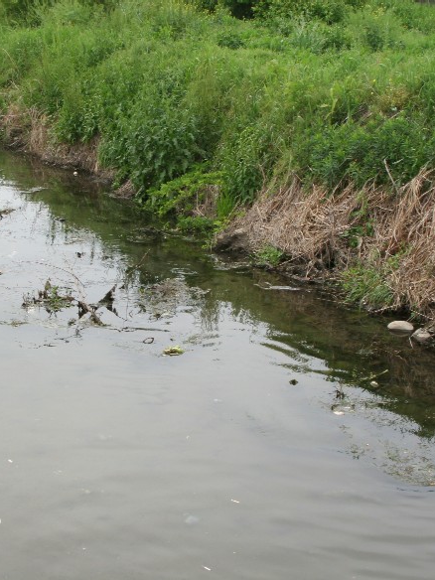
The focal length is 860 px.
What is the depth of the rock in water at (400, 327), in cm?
965.6
